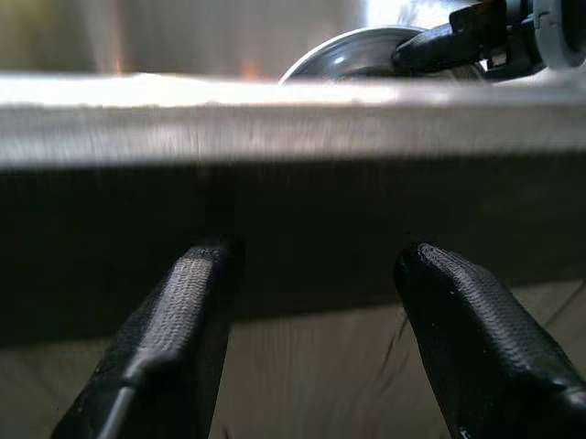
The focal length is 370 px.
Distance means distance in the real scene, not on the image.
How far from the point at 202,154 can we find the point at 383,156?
0.048 metres

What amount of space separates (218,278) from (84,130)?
0.170 ft

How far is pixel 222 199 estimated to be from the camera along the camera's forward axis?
10.0cm

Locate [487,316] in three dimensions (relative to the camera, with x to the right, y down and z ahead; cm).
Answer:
(3.4, 1.7, 6.6)

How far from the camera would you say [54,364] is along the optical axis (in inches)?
5.99

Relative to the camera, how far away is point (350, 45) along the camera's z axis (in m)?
0.280

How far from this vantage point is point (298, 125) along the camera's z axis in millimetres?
98

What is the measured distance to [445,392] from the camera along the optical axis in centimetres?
7.6

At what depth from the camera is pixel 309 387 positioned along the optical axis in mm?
236

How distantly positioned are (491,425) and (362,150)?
6.7 cm

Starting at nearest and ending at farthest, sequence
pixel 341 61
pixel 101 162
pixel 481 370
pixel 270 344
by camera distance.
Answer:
pixel 481 370
pixel 101 162
pixel 270 344
pixel 341 61

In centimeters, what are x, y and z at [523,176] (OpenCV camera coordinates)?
(6.9, -1.4, 11.3)

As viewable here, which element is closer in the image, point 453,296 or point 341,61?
point 453,296

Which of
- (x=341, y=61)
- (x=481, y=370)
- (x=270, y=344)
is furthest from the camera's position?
(x=341, y=61)

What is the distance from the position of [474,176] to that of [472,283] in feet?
0.161

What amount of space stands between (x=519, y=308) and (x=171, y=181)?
8.0 centimetres

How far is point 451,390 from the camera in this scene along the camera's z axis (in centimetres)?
7.3

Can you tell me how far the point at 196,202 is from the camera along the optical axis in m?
0.099

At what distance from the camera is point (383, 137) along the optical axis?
101 millimetres

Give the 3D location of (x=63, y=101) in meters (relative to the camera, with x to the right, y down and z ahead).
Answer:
(-0.058, -0.030, 0.093)

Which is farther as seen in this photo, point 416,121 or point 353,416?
point 353,416
